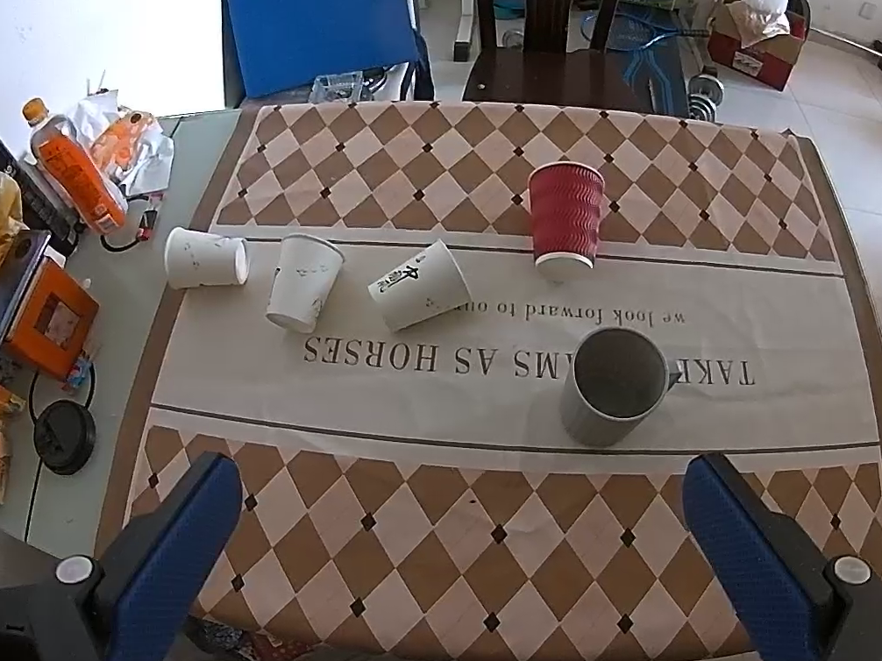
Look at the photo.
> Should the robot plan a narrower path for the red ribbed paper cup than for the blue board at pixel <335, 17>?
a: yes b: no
a
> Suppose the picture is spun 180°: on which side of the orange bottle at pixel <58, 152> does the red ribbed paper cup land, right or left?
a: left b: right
a
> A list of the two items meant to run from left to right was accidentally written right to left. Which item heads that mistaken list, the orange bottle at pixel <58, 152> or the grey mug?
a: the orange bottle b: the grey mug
b
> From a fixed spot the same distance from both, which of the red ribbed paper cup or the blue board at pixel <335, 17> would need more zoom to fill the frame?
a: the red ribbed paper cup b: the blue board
a
